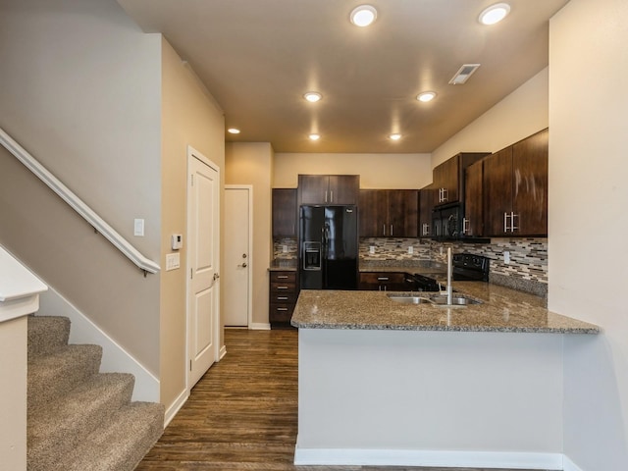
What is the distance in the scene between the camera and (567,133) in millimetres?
1830

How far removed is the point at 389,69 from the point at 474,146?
5.56 ft

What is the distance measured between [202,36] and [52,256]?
1831 millimetres

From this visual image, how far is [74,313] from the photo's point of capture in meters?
2.22

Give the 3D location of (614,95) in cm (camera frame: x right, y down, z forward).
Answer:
(146, -68, 156)

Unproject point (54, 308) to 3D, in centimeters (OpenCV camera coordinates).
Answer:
(-178, 50, 221)

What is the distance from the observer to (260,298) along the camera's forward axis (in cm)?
474

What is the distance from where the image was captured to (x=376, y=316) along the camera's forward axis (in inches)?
70.8

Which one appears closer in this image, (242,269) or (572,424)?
(572,424)

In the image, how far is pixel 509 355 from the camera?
1.88 metres

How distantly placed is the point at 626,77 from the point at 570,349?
142cm

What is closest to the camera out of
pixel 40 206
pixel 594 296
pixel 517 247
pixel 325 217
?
pixel 594 296

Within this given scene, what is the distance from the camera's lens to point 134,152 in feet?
7.27

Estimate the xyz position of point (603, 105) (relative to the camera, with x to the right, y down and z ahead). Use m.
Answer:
(1.46, -0.65, 1.62)

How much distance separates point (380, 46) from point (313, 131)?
76.7 inches

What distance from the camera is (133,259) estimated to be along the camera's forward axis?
2.11 m

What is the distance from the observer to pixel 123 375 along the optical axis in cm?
220

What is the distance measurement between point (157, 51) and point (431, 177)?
424cm

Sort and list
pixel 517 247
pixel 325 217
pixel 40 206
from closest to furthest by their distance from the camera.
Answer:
pixel 40 206
pixel 517 247
pixel 325 217

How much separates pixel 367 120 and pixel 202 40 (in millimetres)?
2036

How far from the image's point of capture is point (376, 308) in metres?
2.00

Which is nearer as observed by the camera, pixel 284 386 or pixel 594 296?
pixel 594 296

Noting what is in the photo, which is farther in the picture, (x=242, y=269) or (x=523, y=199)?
(x=242, y=269)
